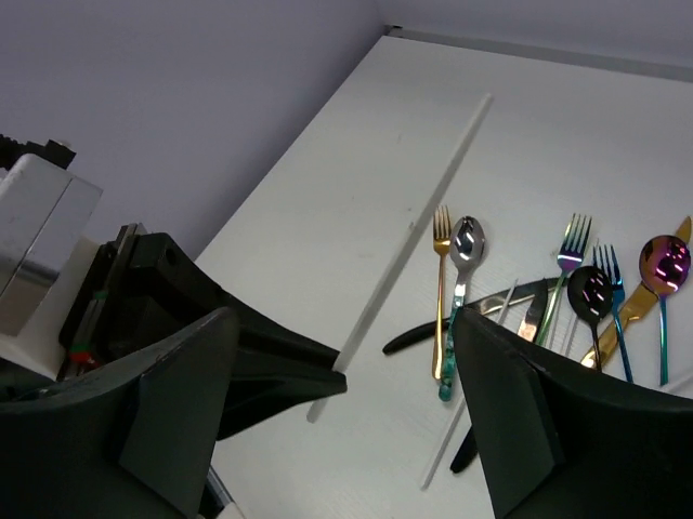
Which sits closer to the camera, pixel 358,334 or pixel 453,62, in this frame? Pixel 358,334.
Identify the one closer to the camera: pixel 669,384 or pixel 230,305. Pixel 230,305.
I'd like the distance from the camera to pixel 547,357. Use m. 0.095 m.
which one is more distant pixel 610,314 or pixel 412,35 Pixel 412,35.
